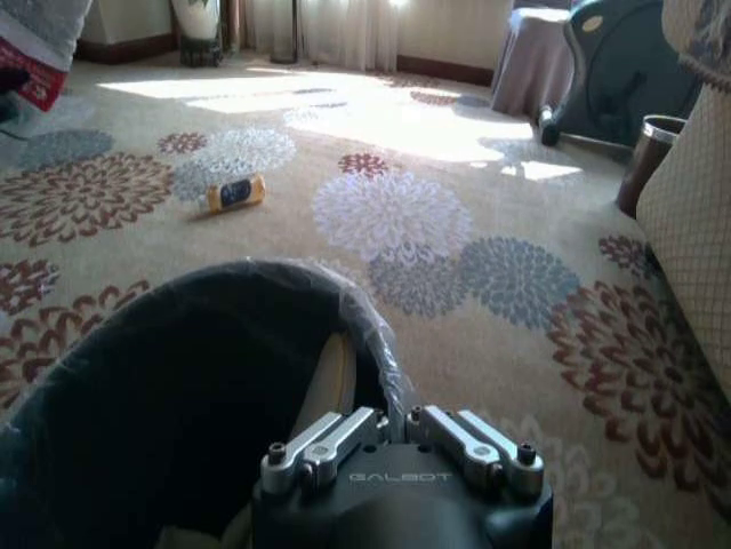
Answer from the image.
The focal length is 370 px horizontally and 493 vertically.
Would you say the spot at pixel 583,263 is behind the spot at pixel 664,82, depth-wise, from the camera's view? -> no
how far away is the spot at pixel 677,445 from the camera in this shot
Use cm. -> Maybe 74.1 centimeters.
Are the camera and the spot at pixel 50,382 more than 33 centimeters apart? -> no
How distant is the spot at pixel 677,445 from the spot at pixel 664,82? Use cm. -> Estimated: 166.2 centimeters.
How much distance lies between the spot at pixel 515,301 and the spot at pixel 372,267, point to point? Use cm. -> Roughly 40.3 centimeters in a straight line.
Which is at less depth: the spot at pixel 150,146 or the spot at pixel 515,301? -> Should be the spot at pixel 515,301.
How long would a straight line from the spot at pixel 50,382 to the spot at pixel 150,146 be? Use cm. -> 165.8 centimeters or so.
